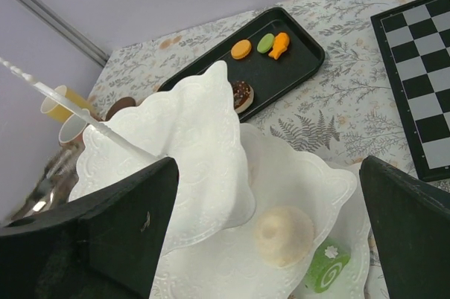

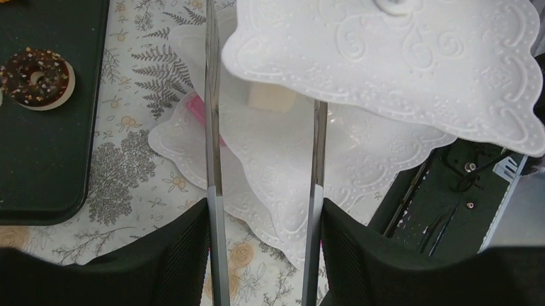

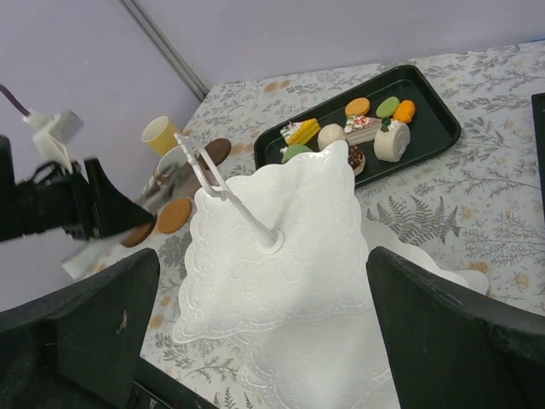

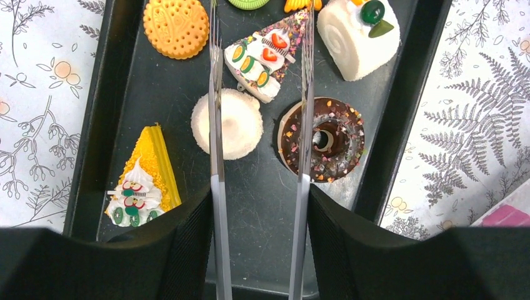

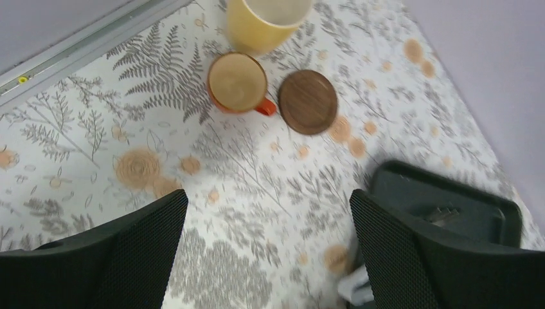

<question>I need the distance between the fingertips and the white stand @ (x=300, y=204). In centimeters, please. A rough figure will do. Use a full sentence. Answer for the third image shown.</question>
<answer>The straight-line distance between the gripper tips and the white stand @ (x=300, y=204) is 14cm.</answer>
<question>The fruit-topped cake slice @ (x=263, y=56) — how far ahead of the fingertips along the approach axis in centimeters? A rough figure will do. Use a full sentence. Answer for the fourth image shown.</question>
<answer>Ignoring sideways offset, the fruit-topped cake slice @ (x=263, y=56) is ahead of the fingertips along the gripper's pointing direction by 9cm.</answer>
